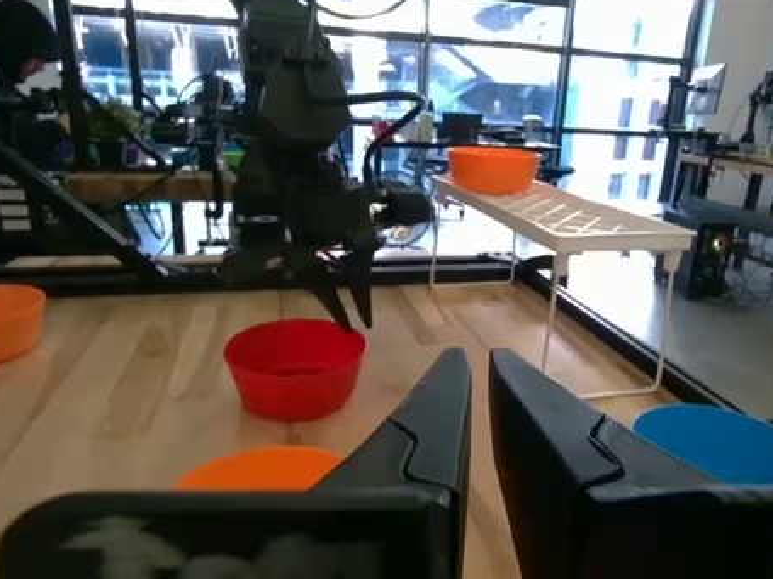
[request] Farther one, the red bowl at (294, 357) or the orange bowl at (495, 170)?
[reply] That's the orange bowl.
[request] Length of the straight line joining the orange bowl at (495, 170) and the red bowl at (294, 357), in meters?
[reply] Approximately 0.308 meters.
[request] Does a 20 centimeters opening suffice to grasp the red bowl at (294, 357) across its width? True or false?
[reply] True
